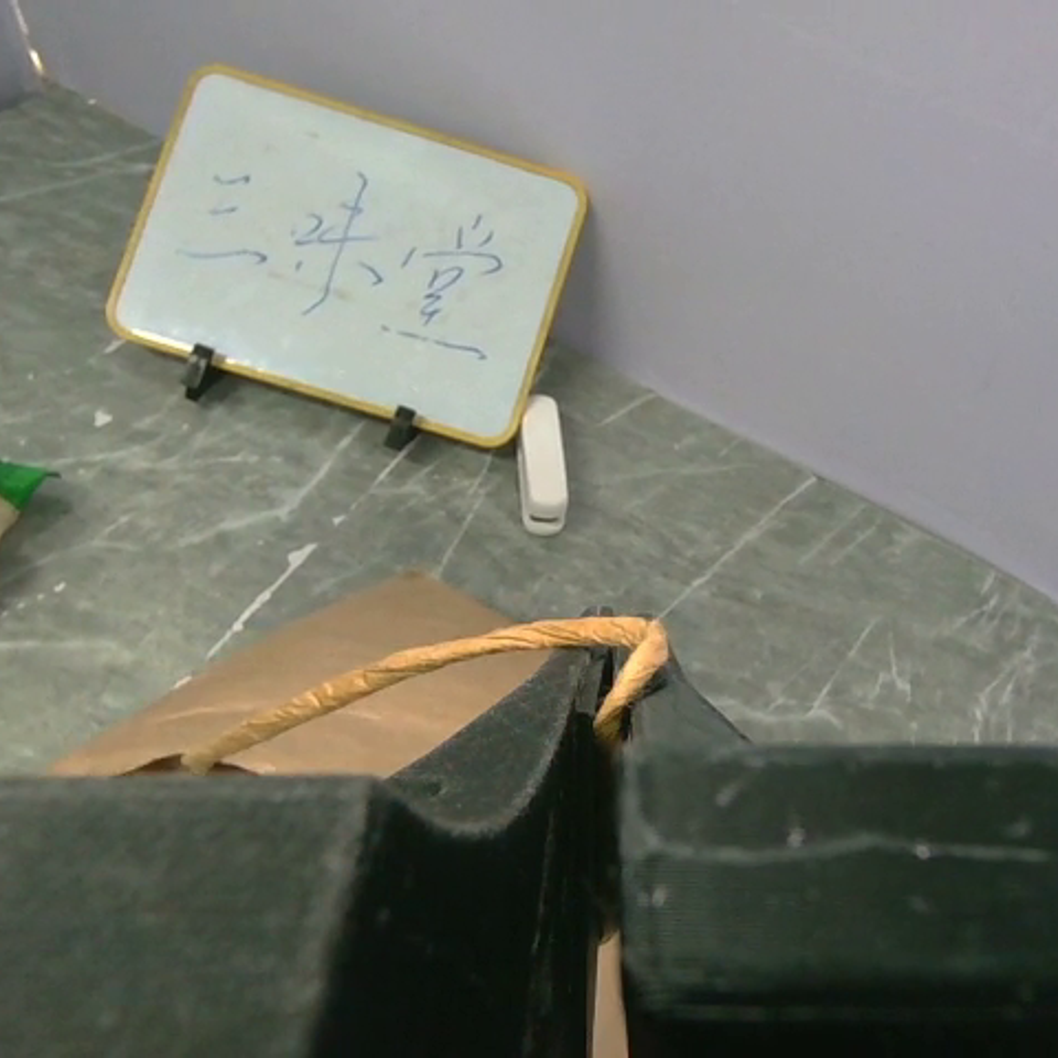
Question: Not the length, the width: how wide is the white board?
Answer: Around 8.2 inches

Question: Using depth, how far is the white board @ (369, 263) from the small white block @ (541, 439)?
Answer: Around 7.0 inches

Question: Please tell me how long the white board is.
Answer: Around 11.7 inches

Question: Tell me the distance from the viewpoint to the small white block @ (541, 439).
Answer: Around 24.3 inches

